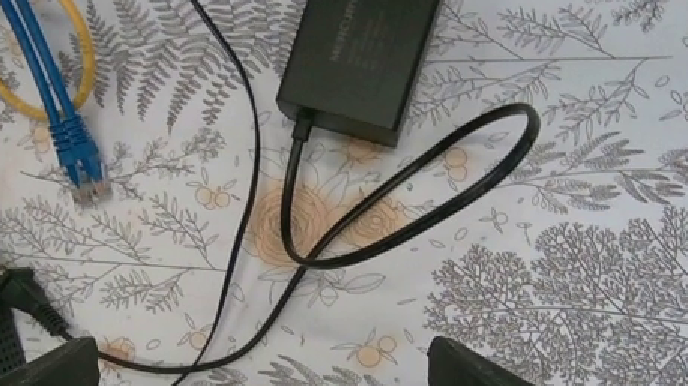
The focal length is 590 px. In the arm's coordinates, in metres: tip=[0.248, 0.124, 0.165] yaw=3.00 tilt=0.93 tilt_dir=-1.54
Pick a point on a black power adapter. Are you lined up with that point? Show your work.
Black power adapter: at (370, 8)
Where the gripper would land if it went straight down: (332, 326)
Offset right in the picture ≈ 0.022 m
Offset up in the picture ≈ 0.143 m
Picture right, in the arm's axes = (cos(yaw), sin(yaw)) = (cos(3.00), sin(3.00)) = (-0.990, 0.141)
Picture up, in the arm's axes = (-sin(yaw), cos(yaw)) = (-0.141, -0.990)
Move = offset right * picture right + offset up * picture up = 0.022 * (-0.990, 0.141) + 0.143 * (-0.141, -0.990) = (-0.042, -0.138) m
Goal = tip + move = (0.248, 0.124) + (-0.042, -0.138) = (0.206, -0.014) m
Length of the move = sqrt((-0.042)^2 + (-0.138)^2) = 0.144 m
Lined up (within 0.02 m)? 0.144 >= 0.02, so no
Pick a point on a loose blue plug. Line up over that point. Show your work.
Loose blue plug: at (77, 156)
Where the gripper would land if it went straight down: (332, 326)
Offset right in the picture ≈ -0.130 m
Offset up in the picture ≈ 0.089 m
Picture right, in the arm's axes = (cos(yaw), sin(yaw)) = (cos(3.00), sin(3.00)) = (-0.990, 0.141)
Picture up, in the arm's axes = (-sin(yaw), cos(yaw)) = (-0.141, -0.990)
Move = offset right * picture right + offset up * picture up = -0.130 * (-0.990, 0.141) + 0.089 * (-0.141, -0.990) = (0.116, -0.106) m
Goal = tip + move = (0.248, 0.124) + (0.116, -0.106) = (0.364, 0.018) m
Length of the move = sqrt(0.116^2 + (-0.106)^2) = 0.157 m
Lined up before the move (within 0.02 m)? 0.157 >= 0.02, so no
